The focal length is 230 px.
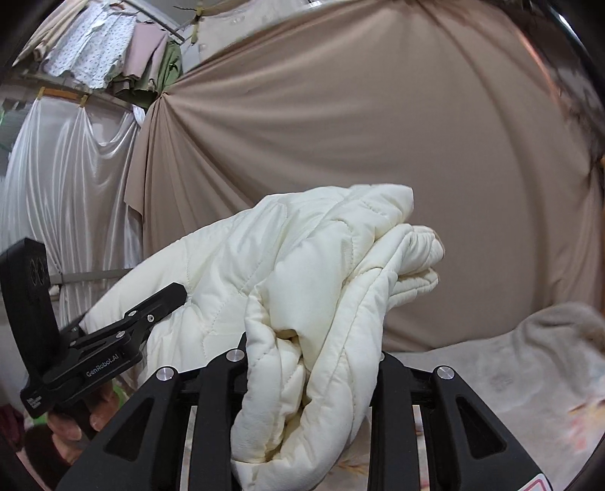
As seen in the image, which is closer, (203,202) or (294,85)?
(294,85)

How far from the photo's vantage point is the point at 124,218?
72.9 centimetres

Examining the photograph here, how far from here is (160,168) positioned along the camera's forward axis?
744mm

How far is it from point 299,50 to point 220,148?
0.38 meters

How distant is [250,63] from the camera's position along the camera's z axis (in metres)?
0.54

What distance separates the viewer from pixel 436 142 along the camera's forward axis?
1.373 feet

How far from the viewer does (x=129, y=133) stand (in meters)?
0.69

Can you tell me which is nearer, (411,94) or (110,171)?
(411,94)

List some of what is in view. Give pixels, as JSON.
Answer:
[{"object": "floral blanket", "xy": [511, 359]}]

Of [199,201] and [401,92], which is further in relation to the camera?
[199,201]

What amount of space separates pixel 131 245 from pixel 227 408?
96.5cm

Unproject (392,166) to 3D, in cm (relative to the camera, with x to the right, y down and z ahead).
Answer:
(20.6, -19.1, 47.1)

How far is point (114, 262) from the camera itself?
0.68m

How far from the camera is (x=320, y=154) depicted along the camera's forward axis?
0.52m

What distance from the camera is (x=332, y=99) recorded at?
0.48 meters

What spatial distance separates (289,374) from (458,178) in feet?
1.75

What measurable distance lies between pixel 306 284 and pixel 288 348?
24mm

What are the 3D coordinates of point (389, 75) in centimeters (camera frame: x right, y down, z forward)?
(21.9, -43.1, 41.9)
